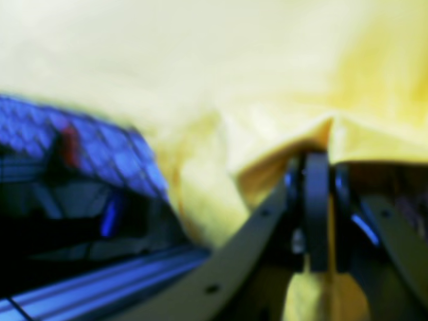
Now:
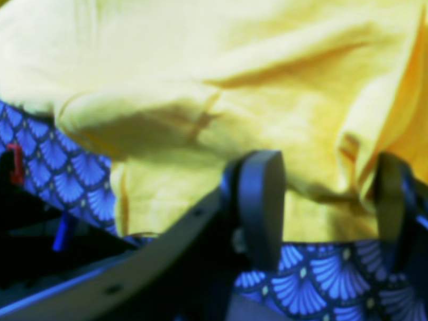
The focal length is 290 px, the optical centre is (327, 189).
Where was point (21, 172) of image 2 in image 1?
[83, 155]
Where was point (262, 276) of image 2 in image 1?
hidden
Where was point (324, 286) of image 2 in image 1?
hidden
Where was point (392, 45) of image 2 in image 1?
out of view
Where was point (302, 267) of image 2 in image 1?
hidden
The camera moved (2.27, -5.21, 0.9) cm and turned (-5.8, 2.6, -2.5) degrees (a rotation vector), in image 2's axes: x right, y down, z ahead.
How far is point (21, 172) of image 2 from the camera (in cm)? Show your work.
Same point in image 1: (83, 155)
Lens distortion: too large to triangulate
Estimated depth: about 23.5 cm
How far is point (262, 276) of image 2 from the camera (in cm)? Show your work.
Same point in image 1: hidden, so can't triangulate
Estimated depth: about 16.9 cm
